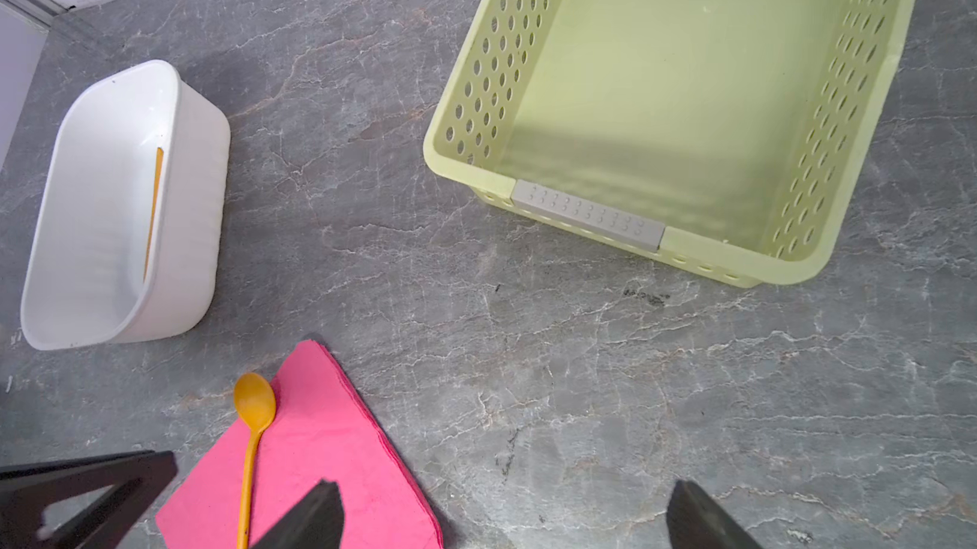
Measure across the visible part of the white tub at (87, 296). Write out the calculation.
Actual span ≈ 17.1 cm
Edges: (43, 198), (221, 219)
Span in the image = √((221 - 43)² + (219 - 198)²) = 179 px
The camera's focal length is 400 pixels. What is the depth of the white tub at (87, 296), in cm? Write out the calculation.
Distance = focal length × actual span / span in the image = 400 × 17.1 / 179 = 38.2 cm
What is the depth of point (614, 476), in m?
0.250
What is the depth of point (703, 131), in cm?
27.2
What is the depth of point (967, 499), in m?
0.202
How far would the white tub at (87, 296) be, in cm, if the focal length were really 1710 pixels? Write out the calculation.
Distance = focal length × actual span / span in the image = 1710 × 17.1 / 179 = 163.4 cm
